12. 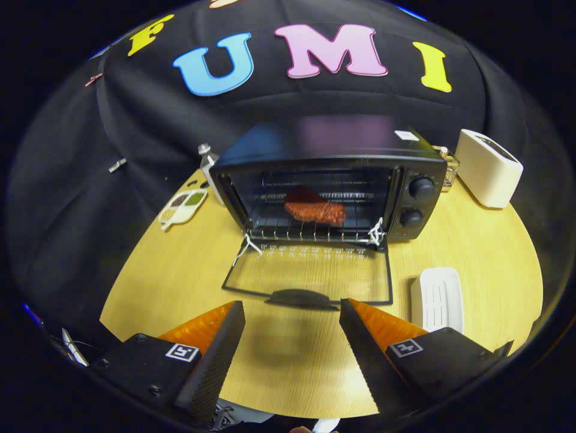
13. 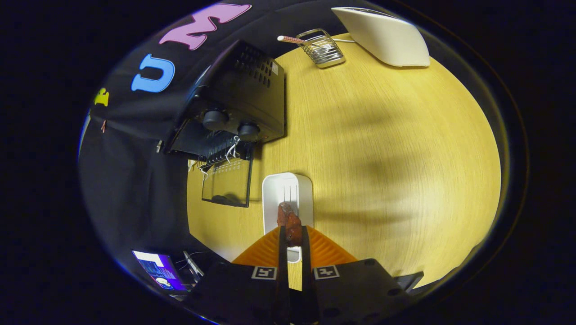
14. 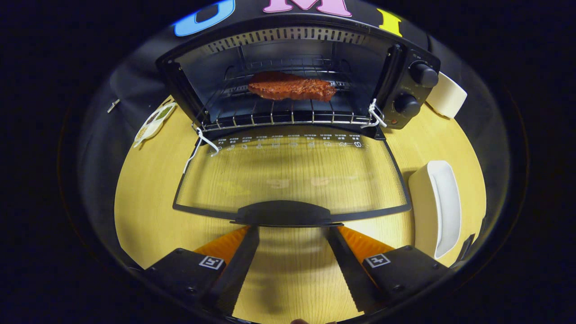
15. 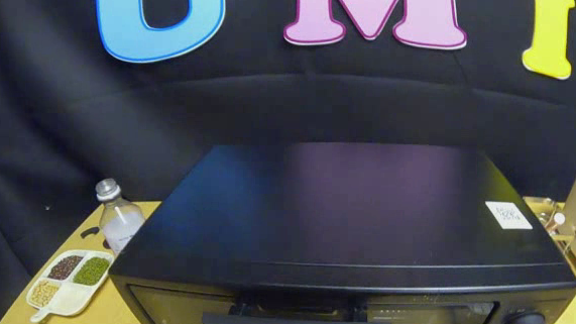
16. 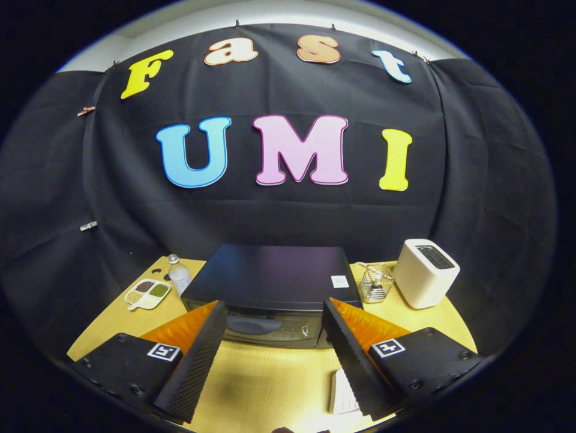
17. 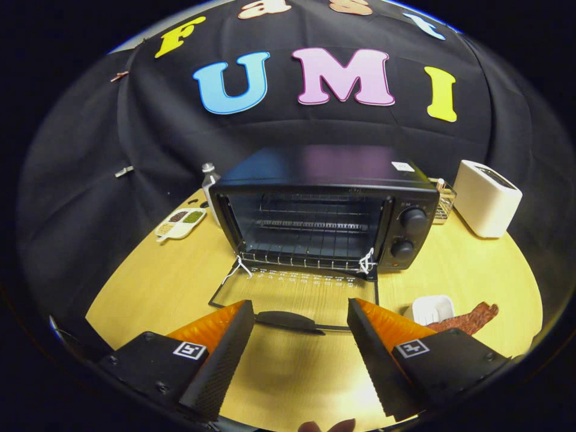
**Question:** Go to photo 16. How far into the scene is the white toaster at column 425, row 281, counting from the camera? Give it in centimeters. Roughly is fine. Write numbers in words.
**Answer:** Thirty-eight centimetres

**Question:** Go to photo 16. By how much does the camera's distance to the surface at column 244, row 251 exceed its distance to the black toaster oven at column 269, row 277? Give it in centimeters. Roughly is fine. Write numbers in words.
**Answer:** Eight centimetres

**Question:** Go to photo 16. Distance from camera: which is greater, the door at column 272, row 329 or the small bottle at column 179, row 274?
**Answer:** The small bottle

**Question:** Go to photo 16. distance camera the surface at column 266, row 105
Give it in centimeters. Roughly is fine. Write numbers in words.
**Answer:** Sixty-three centimetres

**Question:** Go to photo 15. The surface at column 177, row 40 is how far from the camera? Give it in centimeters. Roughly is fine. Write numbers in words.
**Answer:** Sixty-one centimetres

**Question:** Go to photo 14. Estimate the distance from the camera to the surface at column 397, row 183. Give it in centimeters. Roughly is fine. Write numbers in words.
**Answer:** Sixteen centimetres

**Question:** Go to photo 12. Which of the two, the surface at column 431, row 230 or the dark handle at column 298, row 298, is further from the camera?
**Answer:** The surface at column 431, row 230

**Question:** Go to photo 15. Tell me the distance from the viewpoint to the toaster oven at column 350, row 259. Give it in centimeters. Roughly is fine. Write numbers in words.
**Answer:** Seventeen centimetres

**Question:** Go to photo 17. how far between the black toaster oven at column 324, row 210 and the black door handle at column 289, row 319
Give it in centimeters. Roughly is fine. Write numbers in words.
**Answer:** Twenty-seven centimetres

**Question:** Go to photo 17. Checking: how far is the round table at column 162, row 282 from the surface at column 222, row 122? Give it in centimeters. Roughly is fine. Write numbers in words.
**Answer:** Sixty-seven centimetres

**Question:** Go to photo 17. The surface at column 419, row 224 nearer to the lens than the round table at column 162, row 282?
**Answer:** Yes

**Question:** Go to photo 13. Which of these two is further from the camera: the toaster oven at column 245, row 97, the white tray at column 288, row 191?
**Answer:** The white tray

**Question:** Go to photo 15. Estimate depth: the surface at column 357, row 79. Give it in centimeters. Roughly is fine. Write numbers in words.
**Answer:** Sixty-three centimetres

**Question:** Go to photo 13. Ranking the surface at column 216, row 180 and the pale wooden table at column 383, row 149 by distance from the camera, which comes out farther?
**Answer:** The surface at column 216, row 180

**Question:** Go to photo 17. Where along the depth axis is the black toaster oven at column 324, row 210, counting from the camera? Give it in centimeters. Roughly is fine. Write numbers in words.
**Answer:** Forty-two centimetres

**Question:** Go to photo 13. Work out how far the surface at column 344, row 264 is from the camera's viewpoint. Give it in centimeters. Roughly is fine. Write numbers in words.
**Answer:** Seven centimetres

